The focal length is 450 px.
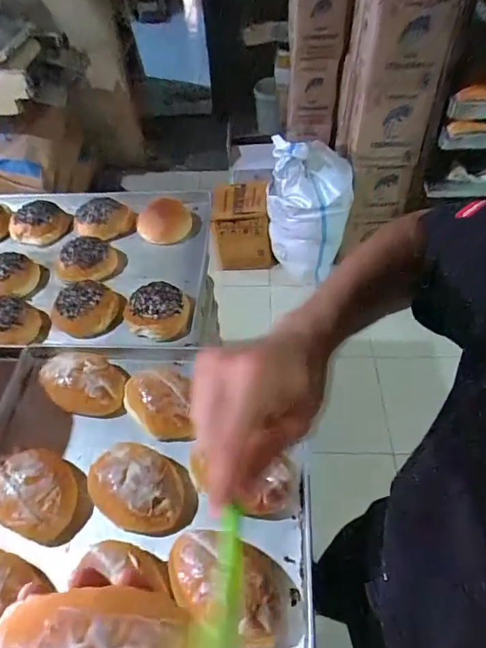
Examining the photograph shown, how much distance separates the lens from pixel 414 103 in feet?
4.99

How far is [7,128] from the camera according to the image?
1970 millimetres

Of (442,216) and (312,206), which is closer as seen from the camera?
(442,216)

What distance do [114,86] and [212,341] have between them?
156.2 cm

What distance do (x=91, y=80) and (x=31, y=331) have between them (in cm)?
172.1

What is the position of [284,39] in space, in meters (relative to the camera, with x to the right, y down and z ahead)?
(0.187, -1.285, 2.030)

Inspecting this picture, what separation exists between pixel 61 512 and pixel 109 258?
497mm

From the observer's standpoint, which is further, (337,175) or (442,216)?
(337,175)

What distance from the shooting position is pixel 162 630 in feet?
0.74

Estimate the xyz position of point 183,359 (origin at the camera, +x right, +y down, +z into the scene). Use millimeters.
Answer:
(-96, 57, 720)

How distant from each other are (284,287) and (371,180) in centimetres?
57.4

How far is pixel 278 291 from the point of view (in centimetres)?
202.2

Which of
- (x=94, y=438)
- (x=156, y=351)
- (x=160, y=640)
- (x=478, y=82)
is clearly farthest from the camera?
(x=478, y=82)

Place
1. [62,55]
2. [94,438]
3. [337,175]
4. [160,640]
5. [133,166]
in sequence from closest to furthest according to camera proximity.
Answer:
[160,640] < [94,438] < [337,175] < [62,55] < [133,166]

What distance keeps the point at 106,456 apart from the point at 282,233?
1357 millimetres

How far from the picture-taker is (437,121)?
5.253 feet

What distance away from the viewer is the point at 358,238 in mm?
1920

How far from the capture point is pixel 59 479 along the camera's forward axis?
57.3cm

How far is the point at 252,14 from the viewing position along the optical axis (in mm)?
1891

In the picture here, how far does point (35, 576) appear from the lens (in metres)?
0.51

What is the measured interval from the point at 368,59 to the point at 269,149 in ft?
1.89

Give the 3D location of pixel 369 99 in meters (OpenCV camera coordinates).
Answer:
(0.437, -0.777, 1.551)

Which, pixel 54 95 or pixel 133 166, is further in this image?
pixel 133 166
